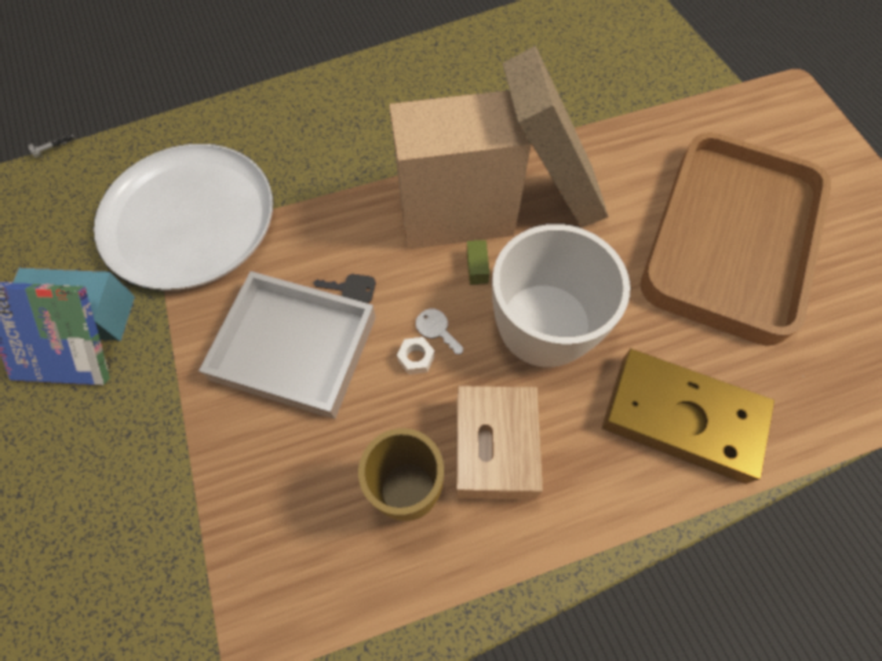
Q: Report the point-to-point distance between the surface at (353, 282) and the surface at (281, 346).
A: 8 cm
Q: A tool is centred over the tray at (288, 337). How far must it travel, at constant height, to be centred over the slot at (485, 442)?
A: 18 cm
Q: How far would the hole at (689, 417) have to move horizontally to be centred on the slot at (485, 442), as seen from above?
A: 16 cm
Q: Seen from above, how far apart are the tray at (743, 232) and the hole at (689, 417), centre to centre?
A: 19 cm
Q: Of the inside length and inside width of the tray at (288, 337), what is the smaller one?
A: 8 cm
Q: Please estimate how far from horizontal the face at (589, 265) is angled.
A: 83 degrees
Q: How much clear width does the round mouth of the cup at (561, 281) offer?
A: 9 cm
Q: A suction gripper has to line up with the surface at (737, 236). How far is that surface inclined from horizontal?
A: 0 degrees
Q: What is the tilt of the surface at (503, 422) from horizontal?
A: 0 degrees
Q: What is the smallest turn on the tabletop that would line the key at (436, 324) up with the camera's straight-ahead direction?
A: 33 degrees
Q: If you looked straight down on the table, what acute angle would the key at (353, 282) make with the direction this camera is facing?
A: 80 degrees
